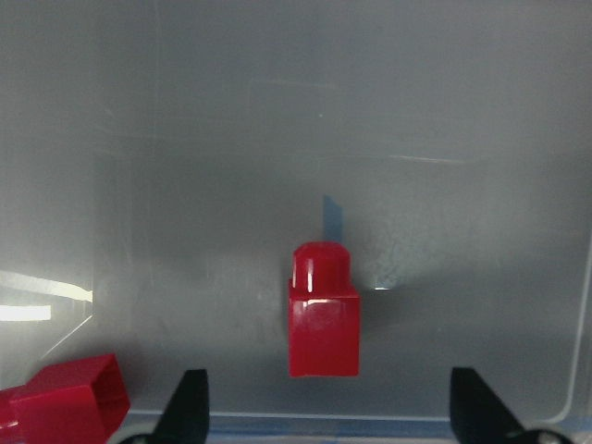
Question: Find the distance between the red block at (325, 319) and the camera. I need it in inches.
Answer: 7.3

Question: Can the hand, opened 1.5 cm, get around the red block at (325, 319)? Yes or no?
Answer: No

